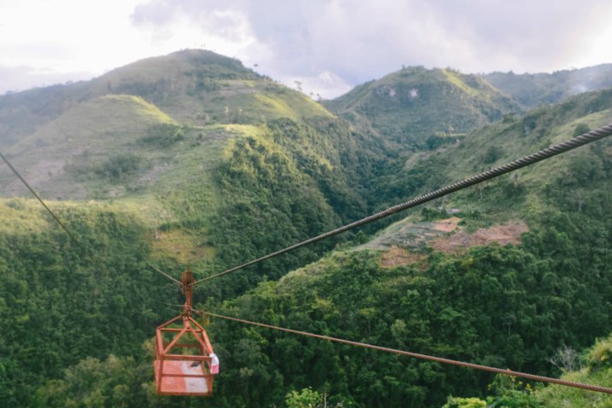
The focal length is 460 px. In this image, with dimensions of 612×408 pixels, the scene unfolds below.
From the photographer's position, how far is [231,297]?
38.6 metres

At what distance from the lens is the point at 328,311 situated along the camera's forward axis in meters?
24.7

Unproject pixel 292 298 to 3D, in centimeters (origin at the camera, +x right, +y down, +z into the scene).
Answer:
(-74, 535, 2589)

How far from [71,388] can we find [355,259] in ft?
58.6

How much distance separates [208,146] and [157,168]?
658cm

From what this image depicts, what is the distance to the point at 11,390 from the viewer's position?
92.8 feet

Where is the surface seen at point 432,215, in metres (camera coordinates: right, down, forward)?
(9.17, 0.81, 32.64)

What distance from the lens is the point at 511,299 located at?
23.2 m

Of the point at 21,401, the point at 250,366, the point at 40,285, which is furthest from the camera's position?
the point at 40,285

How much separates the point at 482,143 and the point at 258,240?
2906 cm

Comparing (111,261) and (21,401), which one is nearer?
(21,401)

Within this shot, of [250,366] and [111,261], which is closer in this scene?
[250,366]

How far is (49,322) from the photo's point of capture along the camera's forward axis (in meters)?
32.4

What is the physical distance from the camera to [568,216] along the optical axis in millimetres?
27553

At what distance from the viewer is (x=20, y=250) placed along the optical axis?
116 ft

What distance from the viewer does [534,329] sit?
22.5 m

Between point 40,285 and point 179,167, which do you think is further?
point 179,167

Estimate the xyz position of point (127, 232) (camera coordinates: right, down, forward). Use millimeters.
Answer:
(-15080, 2413, 39821)

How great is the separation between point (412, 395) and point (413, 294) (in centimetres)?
541

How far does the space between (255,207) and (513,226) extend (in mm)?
29259

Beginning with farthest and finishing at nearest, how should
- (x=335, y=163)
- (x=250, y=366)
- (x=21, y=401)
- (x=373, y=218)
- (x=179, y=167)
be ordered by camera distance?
(x=335, y=163)
(x=179, y=167)
(x=21, y=401)
(x=250, y=366)
(x=373, y=218)

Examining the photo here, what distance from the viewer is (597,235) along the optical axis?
87.6ft

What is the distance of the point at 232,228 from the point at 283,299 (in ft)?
70.7
